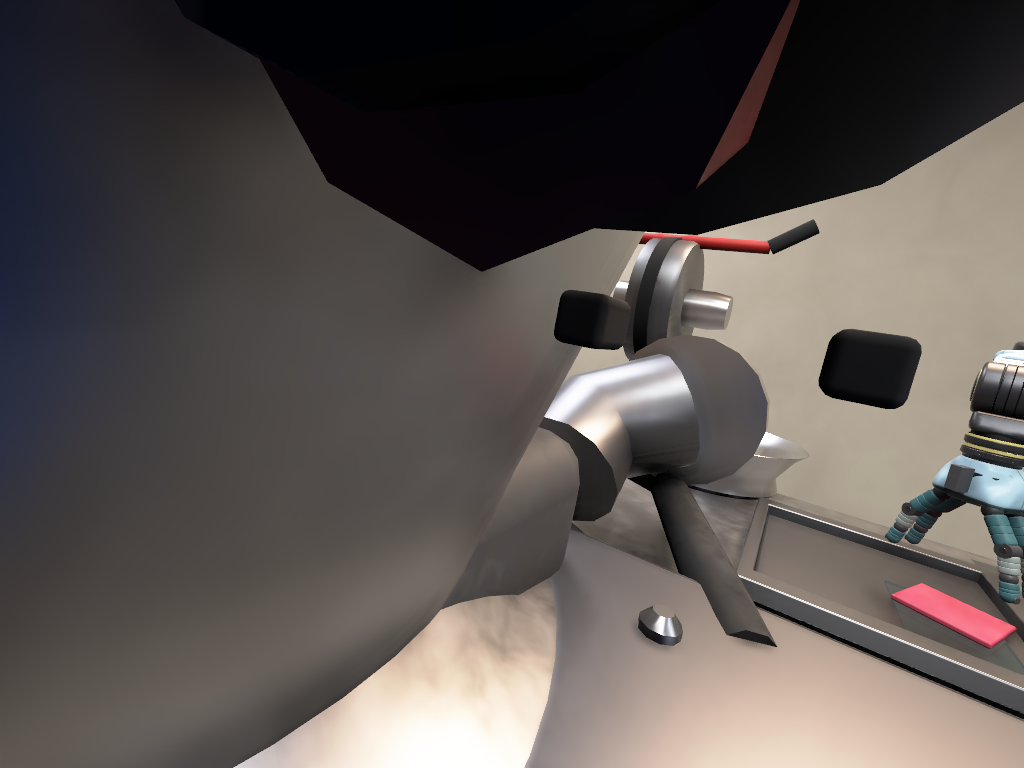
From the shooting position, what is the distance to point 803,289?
87.90 inches

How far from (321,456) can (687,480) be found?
714 mm

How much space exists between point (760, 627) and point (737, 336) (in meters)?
2.233

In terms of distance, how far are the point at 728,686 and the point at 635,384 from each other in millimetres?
395

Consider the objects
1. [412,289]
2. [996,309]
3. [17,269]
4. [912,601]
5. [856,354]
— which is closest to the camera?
[17,269]

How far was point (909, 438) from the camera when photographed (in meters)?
2.051

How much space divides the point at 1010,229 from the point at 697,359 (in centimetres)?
209.9

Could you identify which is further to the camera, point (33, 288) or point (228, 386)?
point (228, 386)

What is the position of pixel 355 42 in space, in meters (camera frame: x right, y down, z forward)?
(-0.009, -0.020, 0.028)

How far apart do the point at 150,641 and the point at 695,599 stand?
1.452ft

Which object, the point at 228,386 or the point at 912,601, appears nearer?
the point at 228,386

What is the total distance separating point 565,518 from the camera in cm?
44.3

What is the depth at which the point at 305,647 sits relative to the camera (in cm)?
17.7

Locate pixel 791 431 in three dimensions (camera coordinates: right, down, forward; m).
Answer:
(1.350, 0.230, 2.282)

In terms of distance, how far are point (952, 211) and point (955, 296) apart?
13.79 inches

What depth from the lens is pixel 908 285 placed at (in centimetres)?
203.2

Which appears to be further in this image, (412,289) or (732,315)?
(732,315)

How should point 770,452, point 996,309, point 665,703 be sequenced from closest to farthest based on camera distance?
point 665,703
point 770,452
point 996,309

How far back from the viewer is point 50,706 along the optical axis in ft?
0.395

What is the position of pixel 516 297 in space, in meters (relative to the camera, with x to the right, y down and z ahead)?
(0.002, -0.030, 0.162)

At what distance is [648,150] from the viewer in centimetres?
2.6

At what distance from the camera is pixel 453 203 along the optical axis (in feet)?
0.115

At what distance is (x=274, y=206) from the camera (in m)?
0.093
